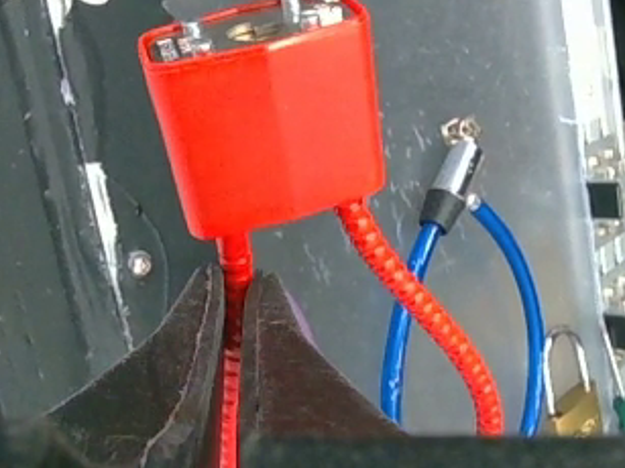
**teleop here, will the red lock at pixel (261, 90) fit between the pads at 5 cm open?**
Yes

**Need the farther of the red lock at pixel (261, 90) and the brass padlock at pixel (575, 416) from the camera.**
The brass padlock, it's more distant.

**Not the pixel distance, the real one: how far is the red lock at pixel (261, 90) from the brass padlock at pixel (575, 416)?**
Looks like 58 cm.

